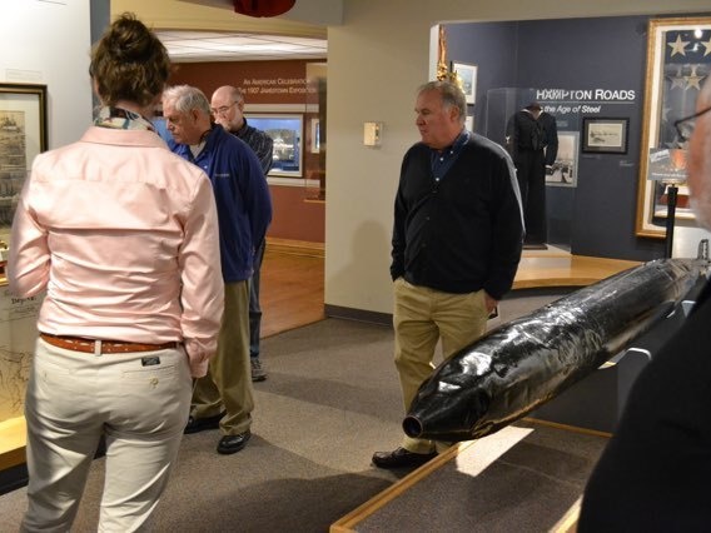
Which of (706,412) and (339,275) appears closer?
(706,412)

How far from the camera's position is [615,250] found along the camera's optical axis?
8324 millimetres

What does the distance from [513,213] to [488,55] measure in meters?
5.33

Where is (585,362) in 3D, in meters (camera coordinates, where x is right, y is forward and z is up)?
(0.68, 2.44, -0.29)

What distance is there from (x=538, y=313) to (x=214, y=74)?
869 centimetres

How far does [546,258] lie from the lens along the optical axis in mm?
7972

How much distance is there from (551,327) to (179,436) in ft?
3.60

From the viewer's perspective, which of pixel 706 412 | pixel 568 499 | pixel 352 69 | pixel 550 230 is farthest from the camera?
pixel 550 230

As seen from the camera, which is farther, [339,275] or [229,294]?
[339,275]

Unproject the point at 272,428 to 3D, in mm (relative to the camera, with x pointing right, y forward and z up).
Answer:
(-406, 4006, -791)

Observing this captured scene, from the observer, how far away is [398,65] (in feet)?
19.0

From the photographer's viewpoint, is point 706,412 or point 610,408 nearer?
point 706,412

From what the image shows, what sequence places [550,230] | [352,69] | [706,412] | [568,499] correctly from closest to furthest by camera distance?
1. [706,412]
2. [568,499]
3. [352,69]
4. [550,230]

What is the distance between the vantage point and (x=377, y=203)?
19.8ft

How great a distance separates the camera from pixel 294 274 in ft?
27.4

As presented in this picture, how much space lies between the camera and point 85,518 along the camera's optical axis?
2991 millimetres

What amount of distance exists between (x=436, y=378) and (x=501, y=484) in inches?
21.9

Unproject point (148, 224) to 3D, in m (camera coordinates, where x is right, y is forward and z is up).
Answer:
(-0.47, 1.87, 0.10)

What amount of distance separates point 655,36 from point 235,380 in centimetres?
611

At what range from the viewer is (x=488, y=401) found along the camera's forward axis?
203 cm

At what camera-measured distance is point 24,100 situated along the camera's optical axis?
334cm

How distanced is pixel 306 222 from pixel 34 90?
6.41m

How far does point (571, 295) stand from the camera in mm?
2784
